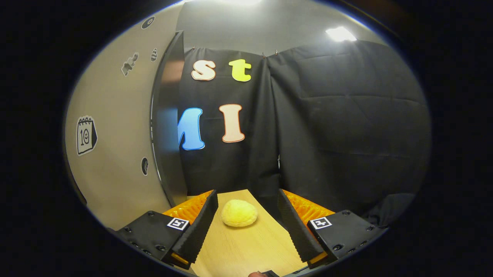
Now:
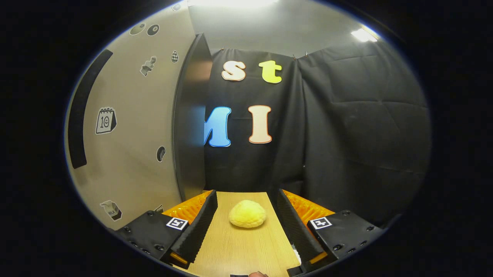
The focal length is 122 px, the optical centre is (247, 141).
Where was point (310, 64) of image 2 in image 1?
[280, 62]
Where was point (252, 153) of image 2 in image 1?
[226, 152]
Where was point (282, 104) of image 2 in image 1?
[252, 102]
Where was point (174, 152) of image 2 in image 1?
[156, 161]
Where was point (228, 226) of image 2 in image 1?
[222, 226]
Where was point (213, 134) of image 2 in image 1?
[186, 137]
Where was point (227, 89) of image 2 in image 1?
[197, 89]
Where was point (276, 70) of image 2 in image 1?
[246, 69]
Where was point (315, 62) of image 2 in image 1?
[285, 60]
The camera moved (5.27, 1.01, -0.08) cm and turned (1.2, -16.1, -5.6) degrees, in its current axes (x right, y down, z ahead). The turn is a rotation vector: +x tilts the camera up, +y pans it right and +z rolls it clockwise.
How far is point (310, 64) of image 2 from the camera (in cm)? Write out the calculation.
Match in image 1: (280, 62)
Lens distortion: too large to triangulate
Estimated depth ≈ 74.1 cm
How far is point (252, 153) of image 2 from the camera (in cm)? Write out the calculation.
Match in image 1: (226, 152)
Lens distortion: small
Corrected for the turn = (226, 152) rotated by (-1.2, 16.1, 5.6) degrees = (259, 154)
Shift in x = 259 − 252 = 7 px, too small to triangulate
Estimated depth ≈ 84.5 cm
